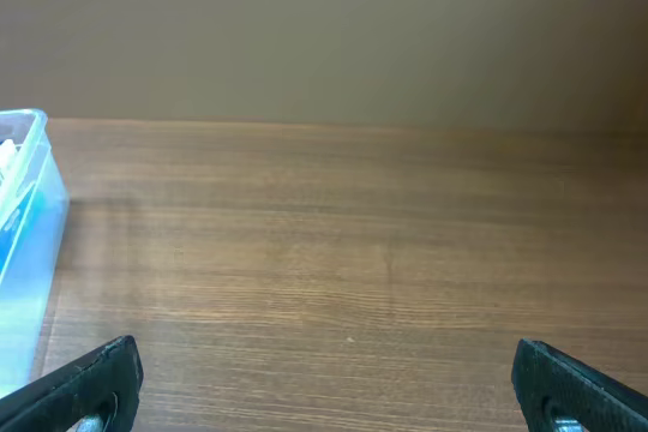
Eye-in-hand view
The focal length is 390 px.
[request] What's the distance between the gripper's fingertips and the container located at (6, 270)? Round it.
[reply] 27 centimetres.
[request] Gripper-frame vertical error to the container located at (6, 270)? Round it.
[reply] Down by 7 centimetres.
